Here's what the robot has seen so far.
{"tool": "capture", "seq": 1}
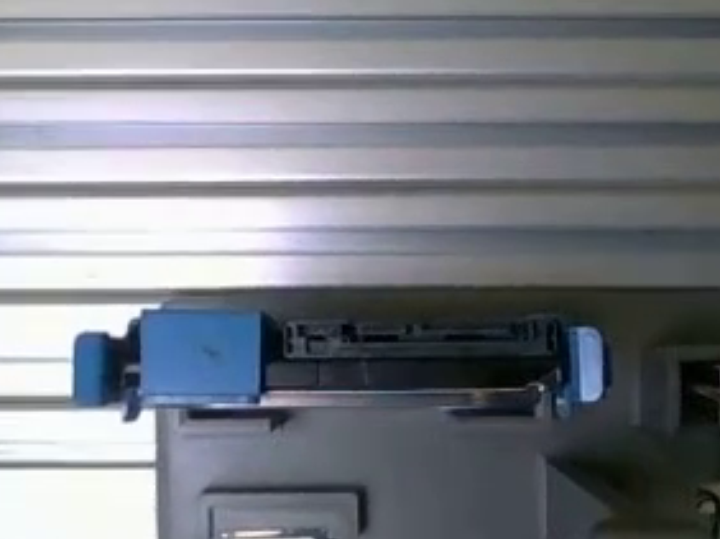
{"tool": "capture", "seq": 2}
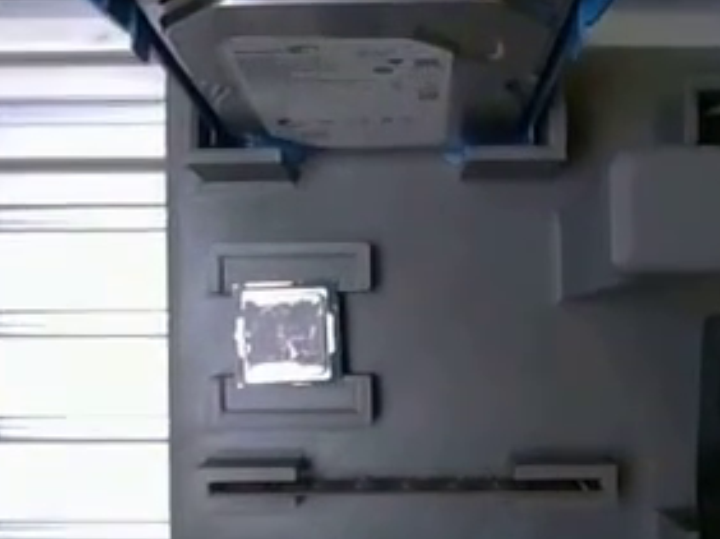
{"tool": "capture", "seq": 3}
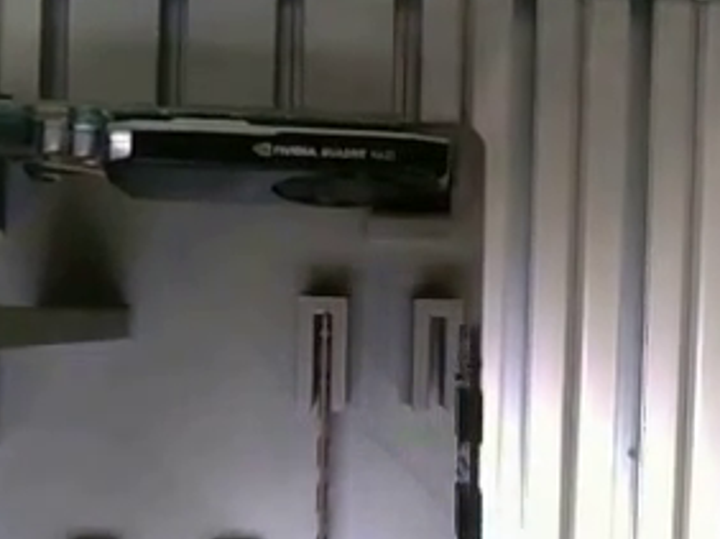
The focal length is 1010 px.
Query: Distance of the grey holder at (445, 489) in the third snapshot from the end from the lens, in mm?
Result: 363 millimeters from the camera.
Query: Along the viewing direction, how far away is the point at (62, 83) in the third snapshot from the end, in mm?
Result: Around 386 millimeters.
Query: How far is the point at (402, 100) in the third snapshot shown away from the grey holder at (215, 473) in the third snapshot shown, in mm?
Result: ~138 millimeters
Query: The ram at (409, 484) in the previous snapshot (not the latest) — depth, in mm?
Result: 360 millimeters.
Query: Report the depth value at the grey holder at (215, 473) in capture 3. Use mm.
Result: 330 millimeters from the camera.
